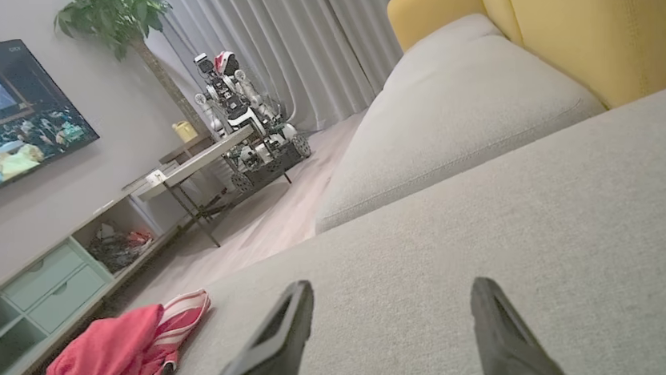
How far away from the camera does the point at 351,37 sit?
3598mm

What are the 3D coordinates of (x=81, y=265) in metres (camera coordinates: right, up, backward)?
(-1.308, -0.414, -2.221)

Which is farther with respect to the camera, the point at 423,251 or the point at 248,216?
the point at 248,216

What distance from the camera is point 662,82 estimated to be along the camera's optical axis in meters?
0.490

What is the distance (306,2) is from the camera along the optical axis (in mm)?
3576

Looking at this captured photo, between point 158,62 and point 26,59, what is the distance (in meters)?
0.910

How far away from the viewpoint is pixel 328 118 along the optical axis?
13.140 feet

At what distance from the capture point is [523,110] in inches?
25.37

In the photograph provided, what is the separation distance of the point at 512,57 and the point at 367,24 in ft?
9.011

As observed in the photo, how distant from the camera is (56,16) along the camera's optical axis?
9.844 ft

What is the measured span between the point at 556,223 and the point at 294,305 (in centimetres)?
26.1

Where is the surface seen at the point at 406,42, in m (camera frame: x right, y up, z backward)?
(0.501, 0.969, -2.745)

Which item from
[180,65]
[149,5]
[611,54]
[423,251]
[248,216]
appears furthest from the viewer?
[180,65]

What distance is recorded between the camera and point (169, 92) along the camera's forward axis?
3.484m

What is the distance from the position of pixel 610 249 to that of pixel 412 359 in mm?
148

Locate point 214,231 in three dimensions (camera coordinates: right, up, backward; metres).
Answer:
(-0.758, -0.291, -2.716)

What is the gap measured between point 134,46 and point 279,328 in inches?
147.71

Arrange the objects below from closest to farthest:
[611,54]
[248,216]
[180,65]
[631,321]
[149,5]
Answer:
[631,321]
[611,54]
[248,216]
[149,5]
[180,65]

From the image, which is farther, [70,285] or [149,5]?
[149,5]

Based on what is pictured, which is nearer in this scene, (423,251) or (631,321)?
(631,321)

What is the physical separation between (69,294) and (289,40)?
2.632 m

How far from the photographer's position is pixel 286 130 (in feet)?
10.539

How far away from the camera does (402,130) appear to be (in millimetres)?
864
